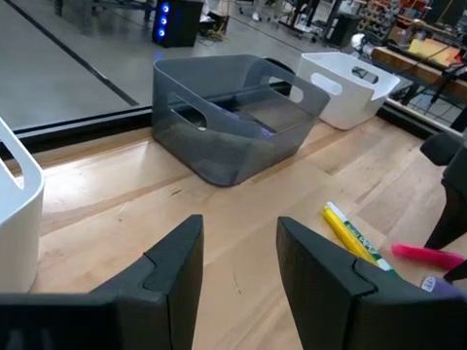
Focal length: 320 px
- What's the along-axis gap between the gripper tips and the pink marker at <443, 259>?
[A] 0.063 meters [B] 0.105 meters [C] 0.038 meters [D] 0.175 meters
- [D] 0.175 meters
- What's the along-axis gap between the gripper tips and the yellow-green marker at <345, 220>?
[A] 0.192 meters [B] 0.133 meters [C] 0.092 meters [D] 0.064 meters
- [A] 0.192 meters
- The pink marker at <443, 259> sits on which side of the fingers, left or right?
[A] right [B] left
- [A] right
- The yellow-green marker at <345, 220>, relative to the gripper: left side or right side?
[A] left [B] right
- [B] right
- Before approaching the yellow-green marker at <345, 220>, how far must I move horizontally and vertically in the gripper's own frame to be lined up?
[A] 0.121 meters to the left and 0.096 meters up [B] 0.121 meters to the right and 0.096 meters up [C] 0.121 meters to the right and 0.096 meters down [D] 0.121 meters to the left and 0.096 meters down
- [C] 0.121 meters to the right and 0.096 meters down
